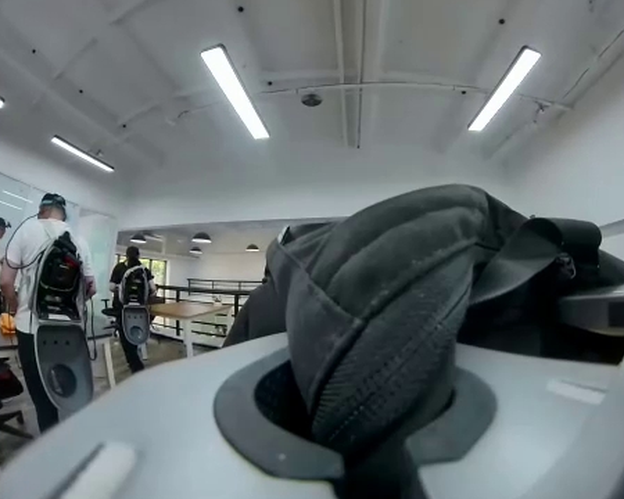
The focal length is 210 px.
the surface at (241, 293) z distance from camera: 362.3 centimeters.
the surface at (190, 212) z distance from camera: 390.2 centimeters.
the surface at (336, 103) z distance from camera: 265.6 centimeters.
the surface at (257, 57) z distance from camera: 194.0 centimeters.
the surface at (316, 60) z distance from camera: 194.6 centimeters.
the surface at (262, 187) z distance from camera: 368.9 centimeters.
